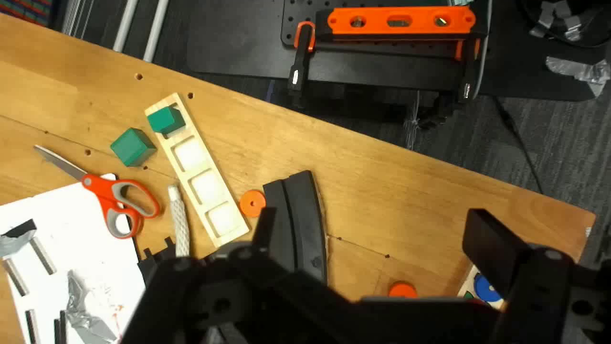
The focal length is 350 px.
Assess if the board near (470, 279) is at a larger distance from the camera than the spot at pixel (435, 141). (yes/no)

no

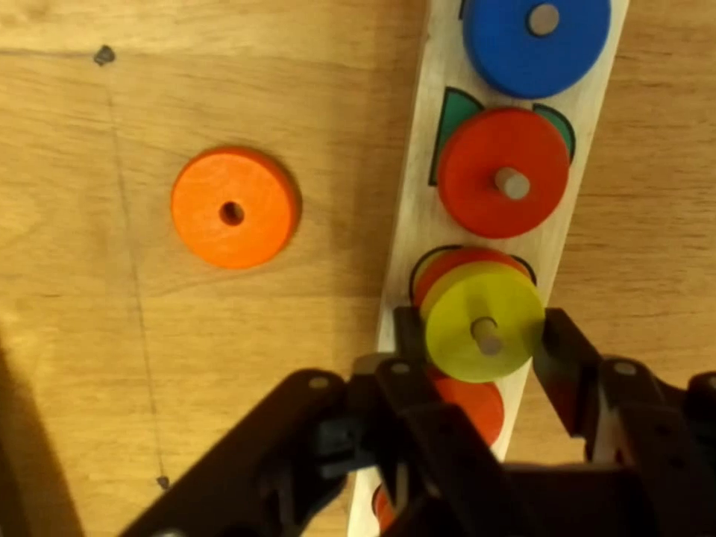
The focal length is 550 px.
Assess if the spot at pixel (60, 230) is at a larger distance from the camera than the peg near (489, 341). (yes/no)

yes

